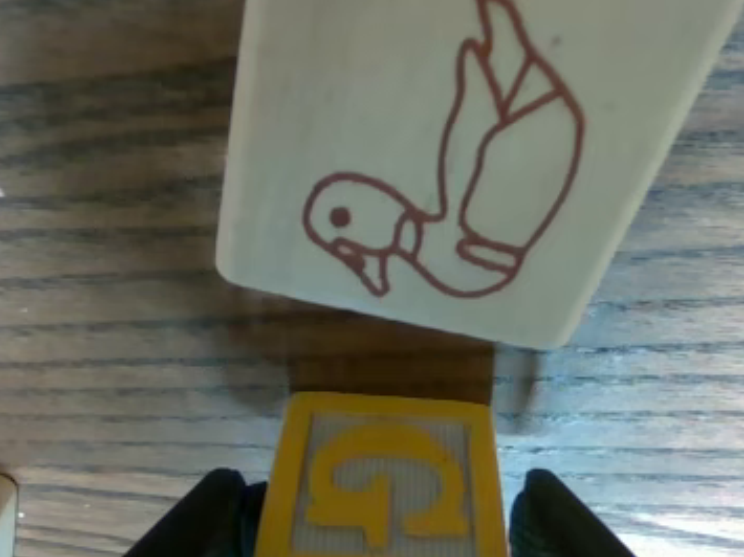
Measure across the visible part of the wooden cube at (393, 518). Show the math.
Real size: about 2.9 cm
Edges: (263, 518), (501, 518)
Size in pixels = 501 - 263 = 238 px
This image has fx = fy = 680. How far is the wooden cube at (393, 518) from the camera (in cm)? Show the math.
Depth = focal length * real size / size in pixels = 680 * 2.9 / 238 = 8.3 cm
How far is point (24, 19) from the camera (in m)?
0.073
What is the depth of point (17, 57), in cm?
7.6
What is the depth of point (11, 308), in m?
0.097
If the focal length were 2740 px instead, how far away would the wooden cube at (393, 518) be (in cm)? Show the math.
Depth = focal length * real size / size in pixels = 2740 * 2.9 / 238 = 33.4 cm
